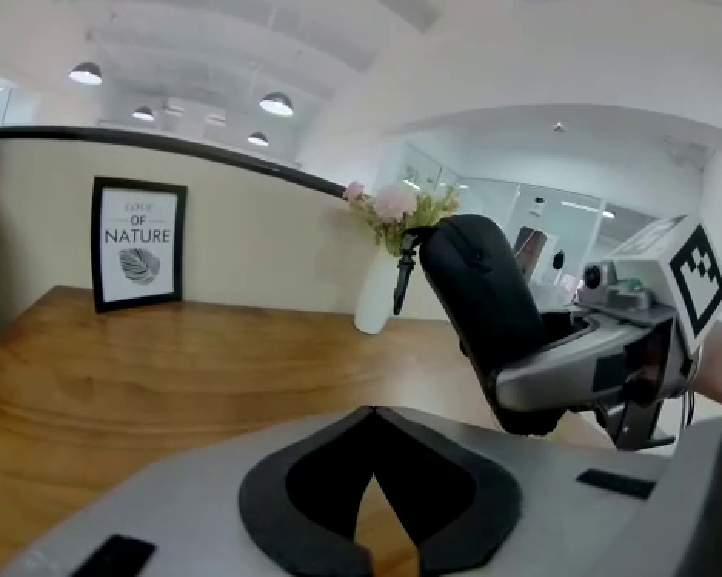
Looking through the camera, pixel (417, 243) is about 0.142 m away.
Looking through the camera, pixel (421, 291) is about 0.659 m away.
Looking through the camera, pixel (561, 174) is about 2.293 m away.
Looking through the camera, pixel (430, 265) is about 0.133 m away.
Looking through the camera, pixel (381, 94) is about 2.646 m away.
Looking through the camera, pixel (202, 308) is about 0.376 m away.
